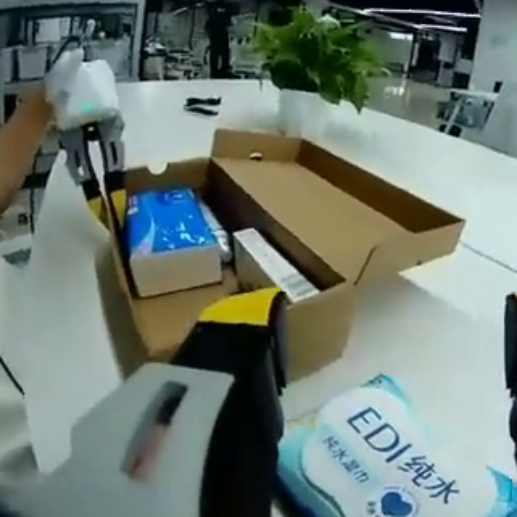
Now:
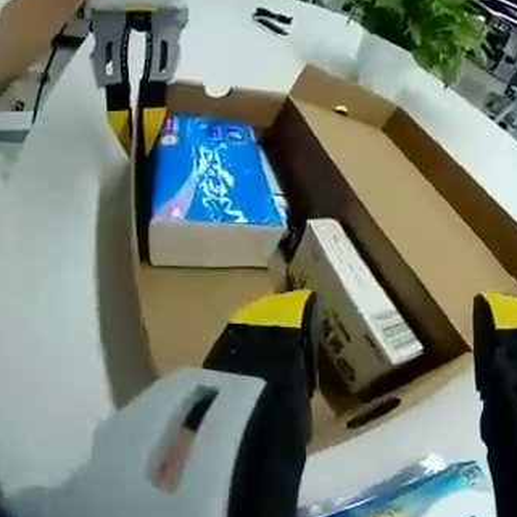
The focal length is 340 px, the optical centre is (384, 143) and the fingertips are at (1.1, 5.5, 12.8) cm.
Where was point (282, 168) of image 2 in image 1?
[220, 212]
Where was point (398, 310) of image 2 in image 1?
[300, 272]
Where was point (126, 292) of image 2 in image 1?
[129, 328]
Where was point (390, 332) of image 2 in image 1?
[293, 286]
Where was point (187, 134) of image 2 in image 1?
[144, 204]
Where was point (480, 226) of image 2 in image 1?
[385, 208]
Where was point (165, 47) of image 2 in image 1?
[113, 146]
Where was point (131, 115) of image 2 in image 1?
[103, 200]
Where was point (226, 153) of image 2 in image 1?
[174, 211]
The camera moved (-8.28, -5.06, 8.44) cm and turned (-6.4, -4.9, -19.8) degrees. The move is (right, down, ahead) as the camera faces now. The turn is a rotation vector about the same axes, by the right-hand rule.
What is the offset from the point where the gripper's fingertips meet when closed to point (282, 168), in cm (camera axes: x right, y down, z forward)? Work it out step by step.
Same point in image 1: (220, 212)
Lens distortion: noticeable, but triangulation still works here
With the camera's turn undone = (220, 212) rotated by (6.4, 4.9, 19.8) degrees = (248, 120)
Parallax in y = 120 - 168 = -48 px
Pixels from centre = 120 - 143 = -23 px
Depth = (focal length * move down - pixels from centre * move ahead) / parallax = (340 * (-5.06) - (-23) * 8.44) / (-48) = (-1720.4 - (-194.12)) / (-48) = -1526.28 / (-48) = 31.8 cm
Right of the camera ~ -9.9 cm
Down from the camera ~ 2.4 cm
From the fingertips = (right, down, depth) - fingertips = (-9.9, 2.4, 31.8) - (1.1, 5.5, 12.8) = (-11.0, -3.1, 19.0) cm
Would closing now pinch that exact spot? no
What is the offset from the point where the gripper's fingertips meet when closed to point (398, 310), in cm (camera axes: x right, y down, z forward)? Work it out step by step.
Same point in image 1: (300, 272)
Lens distortion: noticeable, but triangulation still works here
With the camera's turn undone = (300, 272) rotated by (6.4, 4.9, 19.8) degrees = (302, 200)
Parallax in y = 200 - 310 = -110 px
Pixels from centre = 200 - 143 = 57 px
Depth = (focal length * move down - pixels from centre * move ahead) / parallax = (340 * (-5.06) - 57 * 8.44) / (-110) = (-1720.4 - 481.08) / (-110) = -2201.48 / (-110) = 20.0 cm
Right of the camera ~ 0.9 cm
Down from the camera ~ 10.7 cm
From the fingertips = (right, down, depth) - fingertips = (0.9, 10.7, 20.0) - (1.1, 5.5, 12.8) = (-0.2, 5.2, 7.2) cm
Would closing now pinch that exact spot? no
